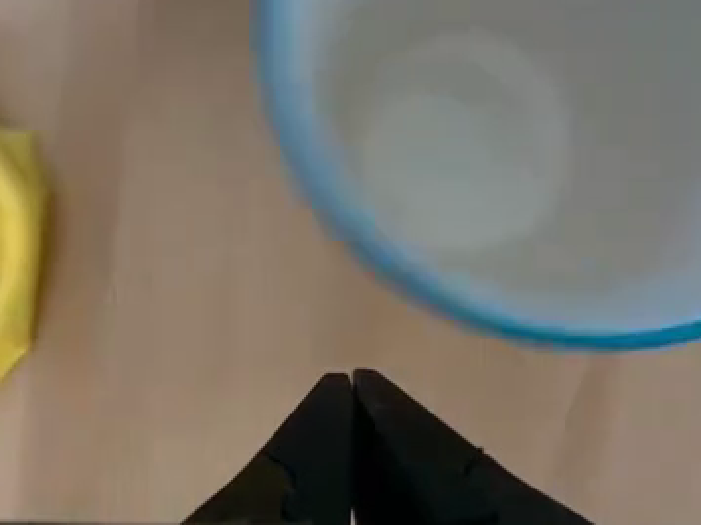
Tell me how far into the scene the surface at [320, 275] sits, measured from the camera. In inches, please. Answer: 13.0 inches
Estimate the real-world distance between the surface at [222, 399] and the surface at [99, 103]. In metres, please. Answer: 0.167 metres
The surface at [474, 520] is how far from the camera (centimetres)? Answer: 5.9 centimetres
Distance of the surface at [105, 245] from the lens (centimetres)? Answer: 32.4 centimetres
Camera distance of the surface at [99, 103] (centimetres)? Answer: 32.4 centimetres
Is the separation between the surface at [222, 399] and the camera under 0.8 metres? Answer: yes
